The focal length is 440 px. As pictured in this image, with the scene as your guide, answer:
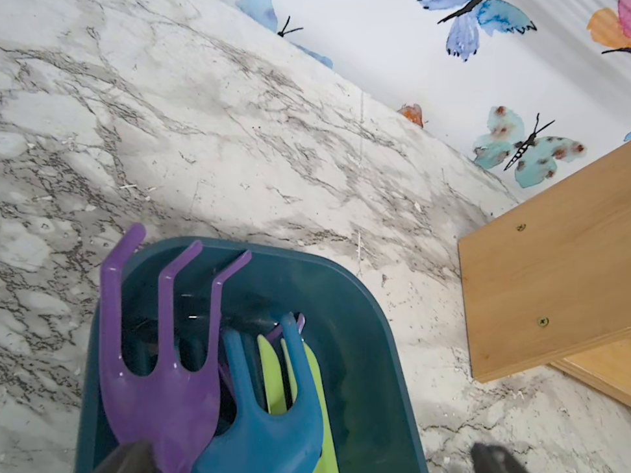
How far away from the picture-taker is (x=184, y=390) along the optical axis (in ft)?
0.644

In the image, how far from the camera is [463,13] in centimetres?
47.8

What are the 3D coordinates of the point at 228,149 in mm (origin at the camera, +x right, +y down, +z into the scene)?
(-73, -68, 360)

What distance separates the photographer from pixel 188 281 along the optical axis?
0.780 ft

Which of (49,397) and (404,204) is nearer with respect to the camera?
(49,397)

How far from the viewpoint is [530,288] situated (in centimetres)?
37.8

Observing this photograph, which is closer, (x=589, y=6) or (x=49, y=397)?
(x=49, y=397)

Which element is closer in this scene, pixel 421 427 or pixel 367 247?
pixel 421 427

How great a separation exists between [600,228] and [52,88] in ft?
1.382

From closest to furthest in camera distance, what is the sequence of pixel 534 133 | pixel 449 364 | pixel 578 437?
pixel 449 364 → pixel 578 437 → pixel 534 133

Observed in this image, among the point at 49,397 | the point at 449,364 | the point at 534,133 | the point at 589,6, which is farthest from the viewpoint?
the point at 534,133

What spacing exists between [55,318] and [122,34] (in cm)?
23.7

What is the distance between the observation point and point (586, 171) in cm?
38.4

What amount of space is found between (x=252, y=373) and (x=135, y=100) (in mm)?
220

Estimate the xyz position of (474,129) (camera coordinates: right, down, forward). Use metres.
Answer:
(0.212, -0.135, 0.582)

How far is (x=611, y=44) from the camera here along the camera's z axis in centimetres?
49.3

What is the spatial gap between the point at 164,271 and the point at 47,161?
131 millimetres

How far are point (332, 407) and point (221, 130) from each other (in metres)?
0.222

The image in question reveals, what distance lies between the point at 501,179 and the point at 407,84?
0.197m

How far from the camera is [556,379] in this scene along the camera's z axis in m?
0.453

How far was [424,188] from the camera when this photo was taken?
0.495 m

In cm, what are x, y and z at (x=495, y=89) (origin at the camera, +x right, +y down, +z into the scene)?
(22.4, -17.2, 54.1)

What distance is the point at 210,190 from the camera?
0.329 meters
